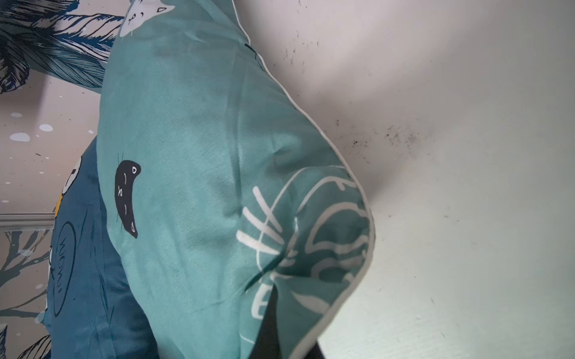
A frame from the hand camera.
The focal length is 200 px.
Checking: how far is the spot at x=213, y=135 from my camera right now?
1. 29.4 cm 2. 6.6 cm 3. 13.9 cm 4. 61.9 cm

3

does the spot at x=79, y=315 sit closer to the lens than the spot at x=203, y=104 does
1. Yes 2. No

2

Not the pixel distance, the real one: how far is the spot at x=203, y=104 from the spot at x=224, y=82?

2.3 cm

Please tell me the depth of the spot at x=518, y=234 as seen from the camera.
1. 1.8 cm 2. 3.7 cm 3. 14.9 cm 4. 7.4 cm

3

